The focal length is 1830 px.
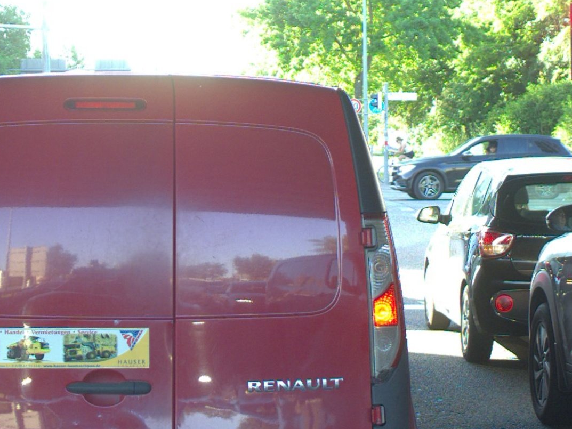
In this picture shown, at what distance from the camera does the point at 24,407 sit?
5036 mm

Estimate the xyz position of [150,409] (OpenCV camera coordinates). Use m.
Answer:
(-0.38, 0.55, 5.18)

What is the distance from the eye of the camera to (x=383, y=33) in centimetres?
7024

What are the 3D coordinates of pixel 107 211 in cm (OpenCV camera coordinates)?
(-50, -1, 508)

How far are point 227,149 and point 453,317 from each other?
10426 millimetres

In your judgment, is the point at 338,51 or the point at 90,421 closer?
the point at 90,421

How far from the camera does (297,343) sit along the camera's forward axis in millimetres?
5131

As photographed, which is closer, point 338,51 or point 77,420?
point 77,420

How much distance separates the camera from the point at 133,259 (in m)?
5.07

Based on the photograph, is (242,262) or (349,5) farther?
(349,5)

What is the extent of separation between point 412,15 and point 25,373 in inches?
2606

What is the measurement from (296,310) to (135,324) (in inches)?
17.9

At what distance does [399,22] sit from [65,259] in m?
67.9

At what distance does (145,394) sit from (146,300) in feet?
0.87

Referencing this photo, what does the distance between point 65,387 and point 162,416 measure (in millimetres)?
283

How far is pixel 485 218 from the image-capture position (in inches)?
507

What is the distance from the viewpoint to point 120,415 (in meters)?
5.05

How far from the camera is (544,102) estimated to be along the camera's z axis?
79.1m

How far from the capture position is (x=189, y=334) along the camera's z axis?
5.05m

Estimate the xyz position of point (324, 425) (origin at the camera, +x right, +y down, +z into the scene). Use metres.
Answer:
(0.11, 0.59, 5.14)

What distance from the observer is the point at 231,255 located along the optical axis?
510 cm
